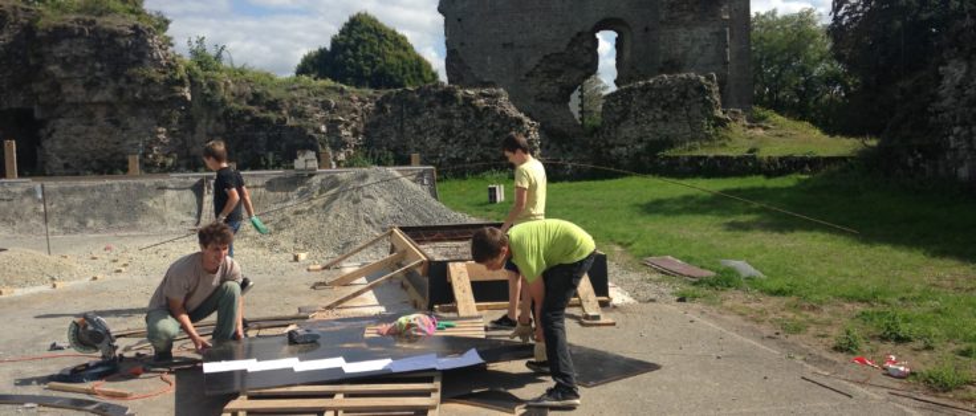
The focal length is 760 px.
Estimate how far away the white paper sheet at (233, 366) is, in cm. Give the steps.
Endpoints: (202, 368), (256, 363)
True size ≈ 37.1 cm
Size in pixels = √((256 − 202)² + (368 − 363)²) = 54 px
Depth = focal length × true size / size in pixels = 760 × 37.1 / 54 = 522.1 cm
